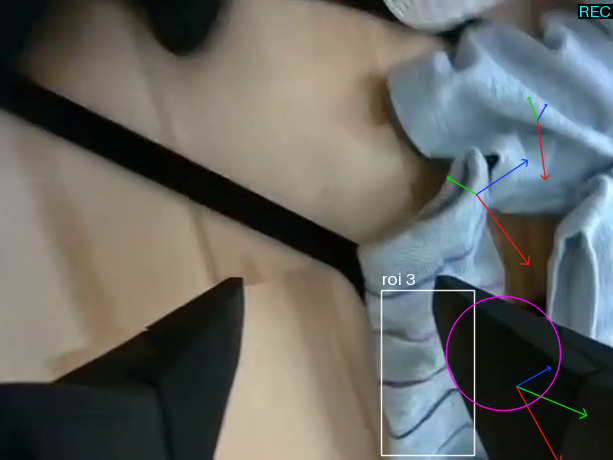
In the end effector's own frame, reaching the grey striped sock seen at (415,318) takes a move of 0.03 m to the right, 0.03 m down and 0.04 m forward.
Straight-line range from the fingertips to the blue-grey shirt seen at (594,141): 0.14 m.
